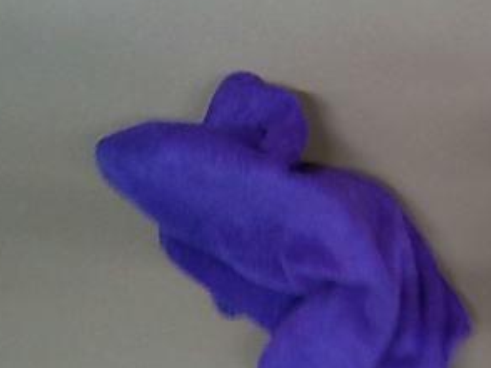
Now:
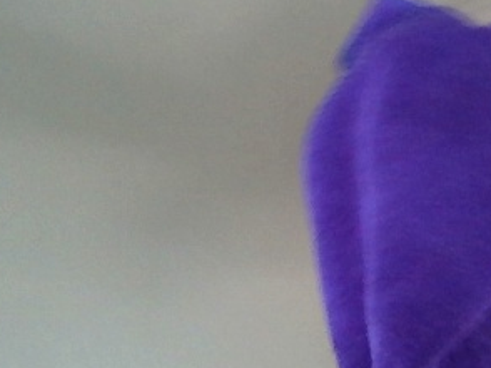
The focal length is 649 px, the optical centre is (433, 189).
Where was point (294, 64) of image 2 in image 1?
[430, 168]
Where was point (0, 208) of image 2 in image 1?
[131, 360]
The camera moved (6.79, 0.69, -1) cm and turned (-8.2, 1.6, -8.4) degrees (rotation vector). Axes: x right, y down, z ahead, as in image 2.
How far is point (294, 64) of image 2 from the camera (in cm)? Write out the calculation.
Same point in image 1: (430, 168)
Lens distortion: small
Without the rotation = (430, 168) rotated by (8.2, -1.6, 8.4) degrees = (422, 73)
Shift in x = 422 - 294 = 128 px
Pixels from centre = 422 - 433 = -11 px
Depth = (focal length * move right - pixels from centre * move ahead) / shift = (649 * 6.79 - (-11) * (-1)) / 128 = (4406.71 - 11) / 128 = 4395.71 / 128 = 34.3 cm
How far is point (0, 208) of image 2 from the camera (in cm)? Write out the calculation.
Same point in image 1: (131, 360)
Lens distortion: too large to triangulate
Depth ~ 39.5 cm
